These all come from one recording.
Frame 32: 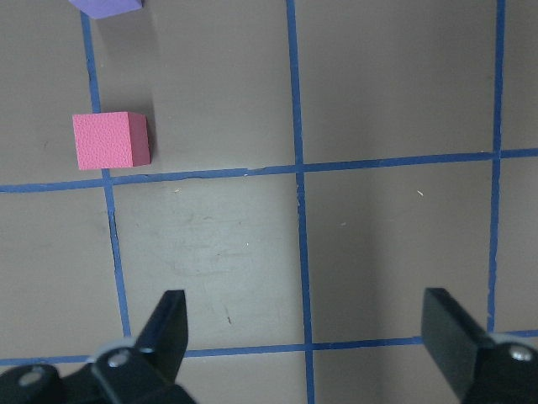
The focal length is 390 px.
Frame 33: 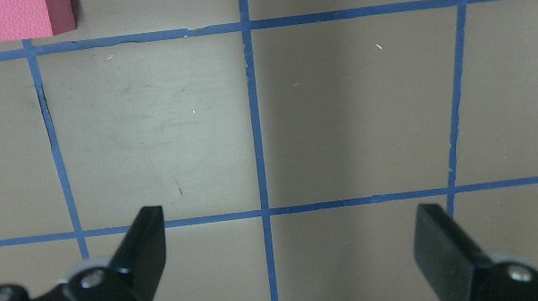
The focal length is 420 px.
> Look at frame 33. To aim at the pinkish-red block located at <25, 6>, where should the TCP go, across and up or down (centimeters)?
23.5 cm to the left / 8.5 cm up
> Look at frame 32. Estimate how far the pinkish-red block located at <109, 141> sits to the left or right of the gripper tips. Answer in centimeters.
19.5 cm to the left
